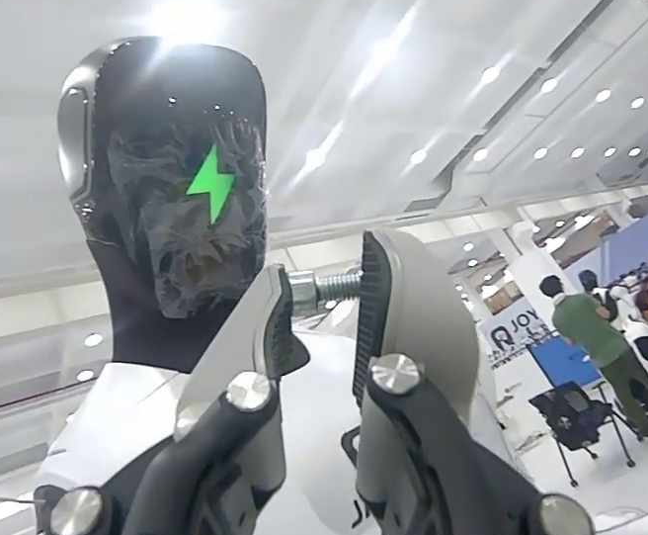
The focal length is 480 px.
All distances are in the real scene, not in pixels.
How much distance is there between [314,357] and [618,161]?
7742mm

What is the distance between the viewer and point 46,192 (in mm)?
3768

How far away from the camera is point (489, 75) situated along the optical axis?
4971mm

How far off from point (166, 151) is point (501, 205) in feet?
22.84

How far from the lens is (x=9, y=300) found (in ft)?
13.71

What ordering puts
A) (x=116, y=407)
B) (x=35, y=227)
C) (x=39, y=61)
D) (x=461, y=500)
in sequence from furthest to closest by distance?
(x=35, y=227) → (x=39, y=61) → (x=116, y=407) → (x=461, y=500)

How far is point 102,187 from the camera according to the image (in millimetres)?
349

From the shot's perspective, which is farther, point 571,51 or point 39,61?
point 571,51

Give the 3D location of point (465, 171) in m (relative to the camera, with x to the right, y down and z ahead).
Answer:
(1.899, -1.253, 6.151)

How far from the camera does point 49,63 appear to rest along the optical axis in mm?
3068

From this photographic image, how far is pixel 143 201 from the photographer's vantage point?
346 millimetres

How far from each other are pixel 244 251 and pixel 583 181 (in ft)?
24.75

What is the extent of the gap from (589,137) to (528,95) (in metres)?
1.51

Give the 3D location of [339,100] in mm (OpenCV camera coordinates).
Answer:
(203, -1596, 4485)

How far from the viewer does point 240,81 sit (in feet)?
1.28

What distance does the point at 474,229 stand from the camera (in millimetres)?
6432

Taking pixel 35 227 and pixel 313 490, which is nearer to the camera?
pixel 313 490
